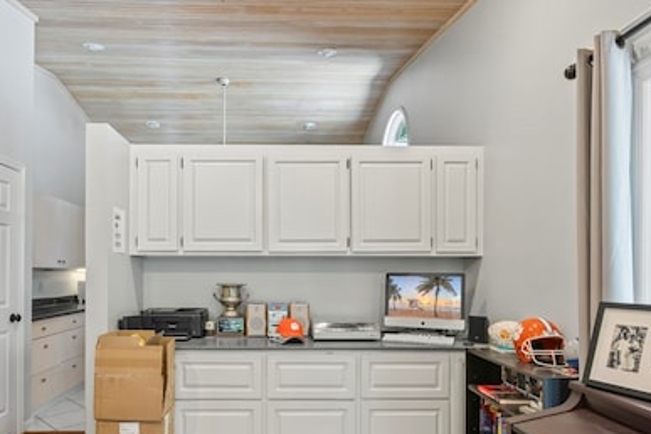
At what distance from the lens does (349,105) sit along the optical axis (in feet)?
19.8

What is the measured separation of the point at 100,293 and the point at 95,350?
1.11 feet

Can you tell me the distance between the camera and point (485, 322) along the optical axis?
10.6ft

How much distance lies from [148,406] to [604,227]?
7.45 ft

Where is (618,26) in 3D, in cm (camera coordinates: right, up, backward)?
(123, 79, -231)

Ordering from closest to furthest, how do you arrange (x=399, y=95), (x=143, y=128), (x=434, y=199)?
(x=434, y=199), (x=399, y=95), (x=143, y=128)

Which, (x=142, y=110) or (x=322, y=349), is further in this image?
(x=142, y=110)

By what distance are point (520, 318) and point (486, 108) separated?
1.37 meters

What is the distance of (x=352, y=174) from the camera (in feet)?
11.1

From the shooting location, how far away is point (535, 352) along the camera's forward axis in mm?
2406

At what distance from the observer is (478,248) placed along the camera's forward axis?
3413mm

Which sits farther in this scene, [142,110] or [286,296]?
[142,110]

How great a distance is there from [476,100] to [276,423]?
2508 mm

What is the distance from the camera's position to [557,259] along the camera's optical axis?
104 inches

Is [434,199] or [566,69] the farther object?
[434,199]

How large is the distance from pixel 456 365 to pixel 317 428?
3.11 feet

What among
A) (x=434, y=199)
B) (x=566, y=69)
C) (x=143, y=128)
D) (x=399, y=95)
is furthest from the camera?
(x=143, y=128)

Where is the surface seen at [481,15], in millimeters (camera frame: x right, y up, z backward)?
(1014, 1306, -3523)

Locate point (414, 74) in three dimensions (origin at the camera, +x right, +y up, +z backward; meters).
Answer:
(0.79, 1.26, -4.73)

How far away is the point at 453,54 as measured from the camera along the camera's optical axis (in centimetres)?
393

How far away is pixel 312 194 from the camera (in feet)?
11.0

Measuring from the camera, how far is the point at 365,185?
11.2ft

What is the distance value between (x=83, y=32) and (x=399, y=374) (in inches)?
139
